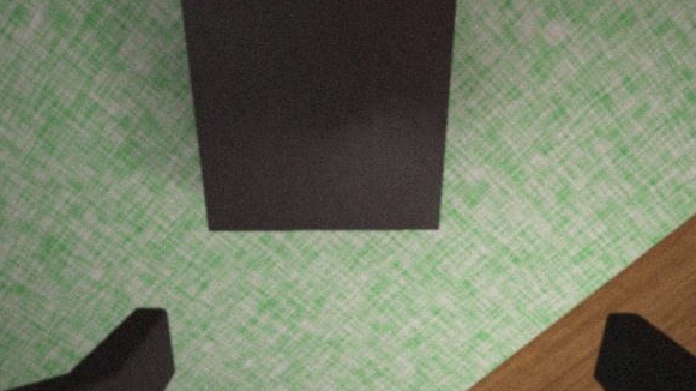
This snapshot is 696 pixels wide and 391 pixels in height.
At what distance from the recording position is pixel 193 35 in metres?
0.350

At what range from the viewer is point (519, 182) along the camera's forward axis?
0.481 meters

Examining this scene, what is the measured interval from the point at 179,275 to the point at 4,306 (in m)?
0.246

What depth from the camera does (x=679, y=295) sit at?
147.1 cm

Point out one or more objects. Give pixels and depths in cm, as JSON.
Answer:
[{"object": "box", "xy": [321, 108], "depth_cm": 37.2}]

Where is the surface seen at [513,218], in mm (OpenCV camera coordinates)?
(211, 30, 496)

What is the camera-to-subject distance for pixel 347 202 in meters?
0.403

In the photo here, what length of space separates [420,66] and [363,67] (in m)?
0.054

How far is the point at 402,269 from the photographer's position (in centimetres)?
51.7

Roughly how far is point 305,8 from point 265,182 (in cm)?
16.8

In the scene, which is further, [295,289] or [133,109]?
[295,289]

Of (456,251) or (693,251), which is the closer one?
(456,251)

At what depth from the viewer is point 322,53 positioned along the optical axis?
356 mm

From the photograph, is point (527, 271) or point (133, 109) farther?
point (527, 271)

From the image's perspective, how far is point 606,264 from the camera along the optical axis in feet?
1.700

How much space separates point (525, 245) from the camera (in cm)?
50.8

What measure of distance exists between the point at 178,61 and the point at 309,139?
0.185m

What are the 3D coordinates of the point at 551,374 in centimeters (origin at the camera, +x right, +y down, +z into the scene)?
(82.5, 72.7, 158.4)
